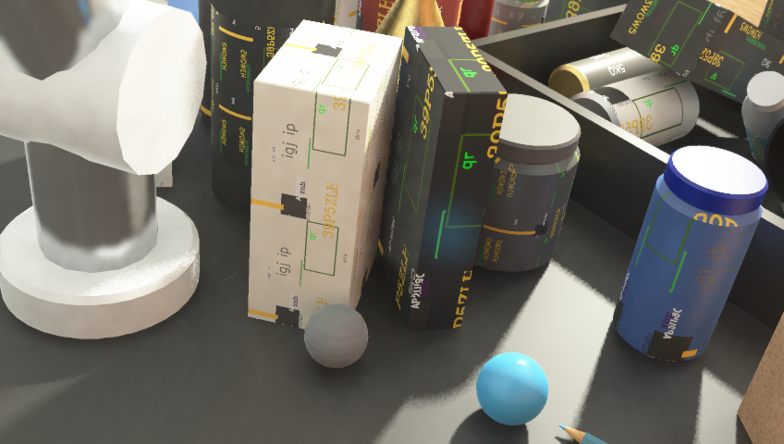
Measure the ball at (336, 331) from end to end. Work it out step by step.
Physical span ≈ 3.9 cm
Opposite edges: (336, 303), (336, 367)
Span in the image = 367 − 303 = 64 px
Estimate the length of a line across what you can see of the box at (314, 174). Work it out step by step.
Physical span ≈ 19.6 cm
Opposite edges: (295, 326), (333, 25)
Span in the image = √((333 − 295)² + (326 − 25)²) = 303 px
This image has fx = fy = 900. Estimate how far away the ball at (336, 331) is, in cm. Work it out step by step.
Depth = focal length × physical span / span in the image = 900 × 3.9 / 64 = 54.8 cm
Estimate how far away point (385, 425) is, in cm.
52.9
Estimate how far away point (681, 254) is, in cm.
55.2
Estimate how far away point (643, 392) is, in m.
0.576
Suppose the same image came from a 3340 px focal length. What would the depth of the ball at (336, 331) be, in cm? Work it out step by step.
Depth = focal length × physical span / span in the image = 3340 × 3.9 / 64 = 203.5 cm
